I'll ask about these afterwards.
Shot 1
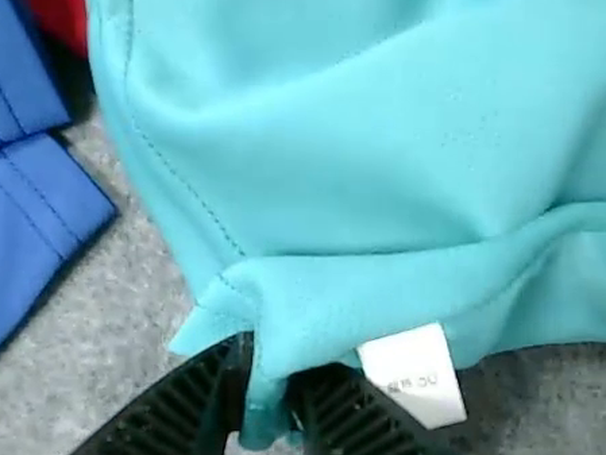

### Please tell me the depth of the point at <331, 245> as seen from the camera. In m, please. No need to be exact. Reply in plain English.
Depth: 0.12 m.

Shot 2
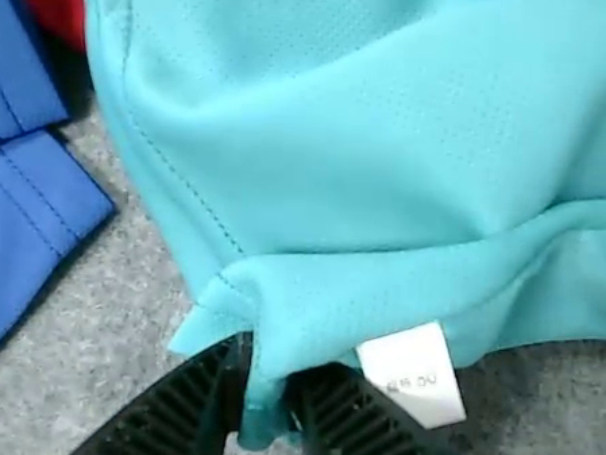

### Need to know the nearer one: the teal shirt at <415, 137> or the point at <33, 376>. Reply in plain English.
The teal shirt at <415, 137> sits closer.

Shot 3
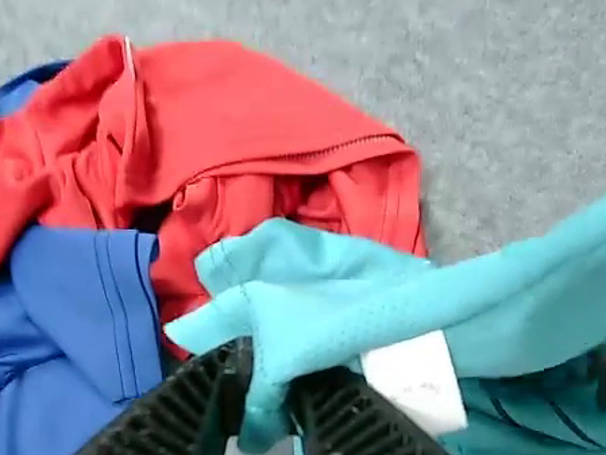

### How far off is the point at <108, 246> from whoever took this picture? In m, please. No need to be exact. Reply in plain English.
Depth: 0.31 m.

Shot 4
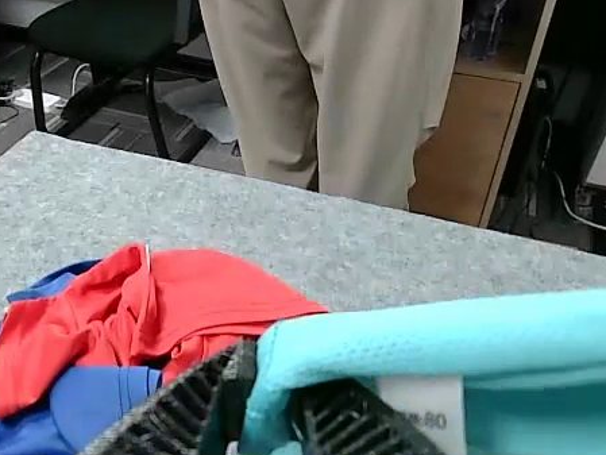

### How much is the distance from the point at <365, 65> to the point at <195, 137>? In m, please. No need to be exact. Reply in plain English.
Best guess: 1.13 m.

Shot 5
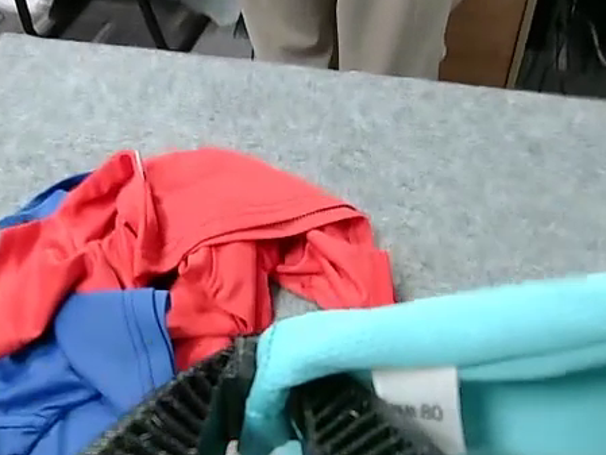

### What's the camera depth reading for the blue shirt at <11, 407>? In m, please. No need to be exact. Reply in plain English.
0.38 m from the camera.

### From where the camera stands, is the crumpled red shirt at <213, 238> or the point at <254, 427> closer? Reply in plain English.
It's the point at <254, 427>.

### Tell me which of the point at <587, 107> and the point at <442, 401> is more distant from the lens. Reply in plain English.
The point at <587, 107>.

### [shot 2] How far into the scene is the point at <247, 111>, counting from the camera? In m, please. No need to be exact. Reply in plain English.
About 0.11 m.

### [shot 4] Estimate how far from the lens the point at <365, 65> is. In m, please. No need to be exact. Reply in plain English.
Roughly 0.76 m.

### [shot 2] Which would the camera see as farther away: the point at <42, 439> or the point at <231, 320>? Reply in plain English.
The point at <42, 439>.

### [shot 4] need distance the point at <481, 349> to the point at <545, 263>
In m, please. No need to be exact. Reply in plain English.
Looks like 0.48 m.

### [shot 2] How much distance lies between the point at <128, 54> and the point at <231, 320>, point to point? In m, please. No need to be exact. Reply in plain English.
My estimate is 0.05 m.

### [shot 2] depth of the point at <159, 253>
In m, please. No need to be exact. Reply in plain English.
The depth is 0.15 m.

